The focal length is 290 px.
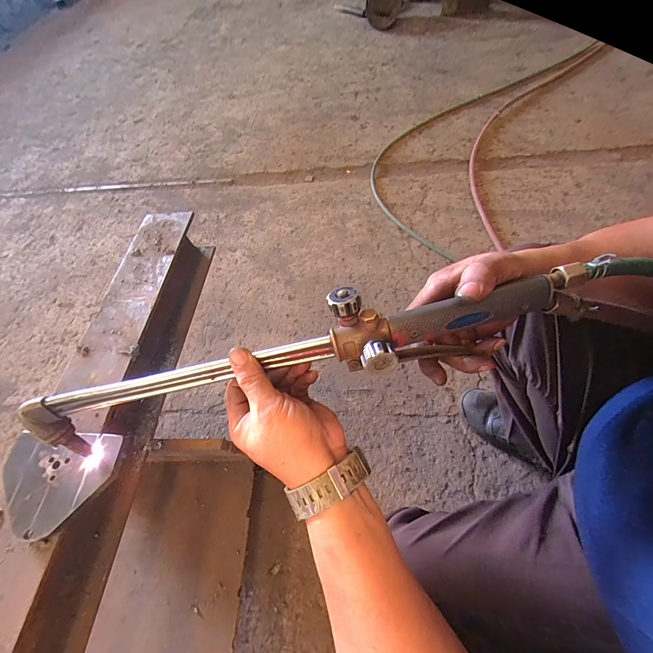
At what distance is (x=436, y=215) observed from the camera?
99.9 centimetres

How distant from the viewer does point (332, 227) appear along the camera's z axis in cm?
105.5

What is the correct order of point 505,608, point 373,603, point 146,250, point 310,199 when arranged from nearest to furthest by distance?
point 373,603
point 505,608
point 146,250
point 310,199

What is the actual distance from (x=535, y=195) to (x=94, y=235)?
1613mm

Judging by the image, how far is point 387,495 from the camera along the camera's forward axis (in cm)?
64.5

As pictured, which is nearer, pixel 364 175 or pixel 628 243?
pixel 628 243

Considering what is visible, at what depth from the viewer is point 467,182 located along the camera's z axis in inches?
40.37

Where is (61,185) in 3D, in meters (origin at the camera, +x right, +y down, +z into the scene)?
(-1.201, -0.638, 1.333)

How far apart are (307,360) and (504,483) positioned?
24.43 inches

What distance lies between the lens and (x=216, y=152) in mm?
1366

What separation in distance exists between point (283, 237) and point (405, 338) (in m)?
0.911

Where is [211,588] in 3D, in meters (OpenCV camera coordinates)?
(-0.187, 0.427, 0.478)

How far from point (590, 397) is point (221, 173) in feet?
4.687

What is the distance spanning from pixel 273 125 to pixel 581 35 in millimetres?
1235

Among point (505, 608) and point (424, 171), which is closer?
point (505, 608)

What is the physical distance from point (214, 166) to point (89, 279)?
2.296ft

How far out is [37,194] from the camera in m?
1.315

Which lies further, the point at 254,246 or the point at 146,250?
the point at 254,246

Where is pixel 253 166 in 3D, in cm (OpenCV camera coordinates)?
(-31.6, -69.3, 127.5)

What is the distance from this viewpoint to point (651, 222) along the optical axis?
310 mm

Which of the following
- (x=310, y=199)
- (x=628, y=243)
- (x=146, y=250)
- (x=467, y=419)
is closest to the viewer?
(x=628, y=243)

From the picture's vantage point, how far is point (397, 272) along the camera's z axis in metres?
0.927

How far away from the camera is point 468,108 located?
44.53 inches
